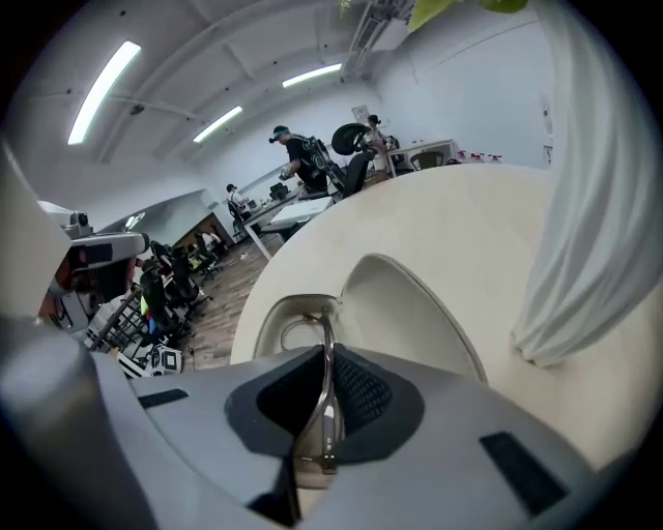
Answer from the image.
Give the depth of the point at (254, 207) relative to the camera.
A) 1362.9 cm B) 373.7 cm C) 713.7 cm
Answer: B
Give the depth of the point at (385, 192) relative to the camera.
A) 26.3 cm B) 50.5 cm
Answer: B
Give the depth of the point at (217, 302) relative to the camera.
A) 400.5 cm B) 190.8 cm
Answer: B
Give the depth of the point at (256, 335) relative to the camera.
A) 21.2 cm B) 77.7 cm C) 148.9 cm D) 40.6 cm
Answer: A
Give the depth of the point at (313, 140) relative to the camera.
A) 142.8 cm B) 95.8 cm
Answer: A
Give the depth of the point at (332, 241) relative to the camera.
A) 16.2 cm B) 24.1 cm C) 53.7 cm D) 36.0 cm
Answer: D
